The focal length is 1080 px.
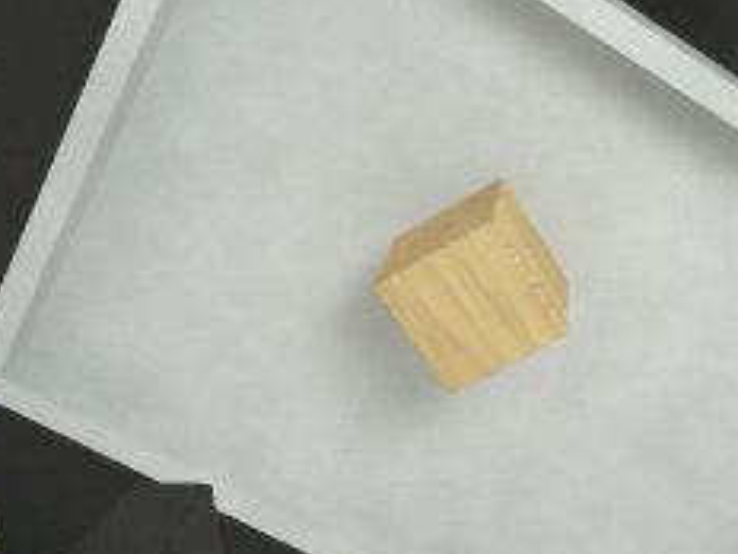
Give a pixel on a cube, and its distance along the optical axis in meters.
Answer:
[475, 288], 0.252 meters

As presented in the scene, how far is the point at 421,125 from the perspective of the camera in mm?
274

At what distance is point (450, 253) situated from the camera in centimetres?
25.0

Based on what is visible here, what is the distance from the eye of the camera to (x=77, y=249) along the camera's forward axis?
0.305 meters

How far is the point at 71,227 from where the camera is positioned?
11.63 inches

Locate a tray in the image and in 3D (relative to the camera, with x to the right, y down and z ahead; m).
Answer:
(386, 113), at (0.006, -0.040, 0.275)

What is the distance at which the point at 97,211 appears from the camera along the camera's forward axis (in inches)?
11.79
